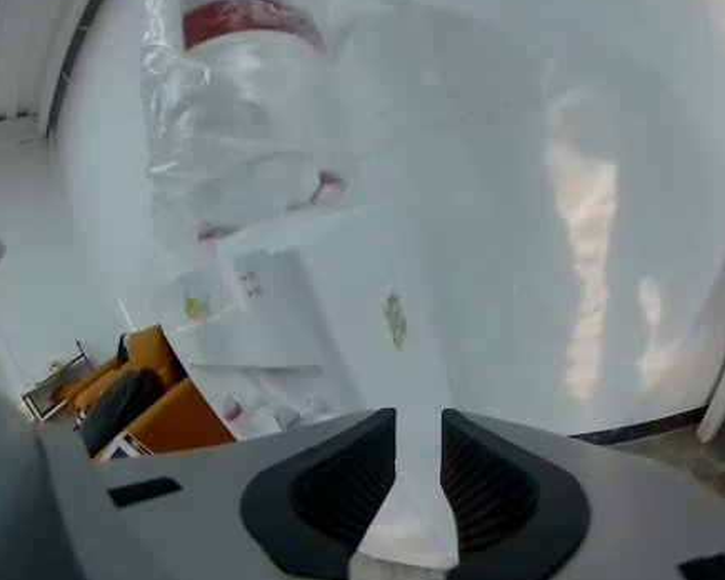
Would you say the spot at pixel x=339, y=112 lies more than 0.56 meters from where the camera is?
No
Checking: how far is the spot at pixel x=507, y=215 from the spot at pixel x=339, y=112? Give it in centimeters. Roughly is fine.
36 centimeters
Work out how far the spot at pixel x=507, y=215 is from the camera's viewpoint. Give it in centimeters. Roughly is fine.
37 centimeters
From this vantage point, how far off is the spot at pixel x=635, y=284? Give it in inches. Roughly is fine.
12 inches
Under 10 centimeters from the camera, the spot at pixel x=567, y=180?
No
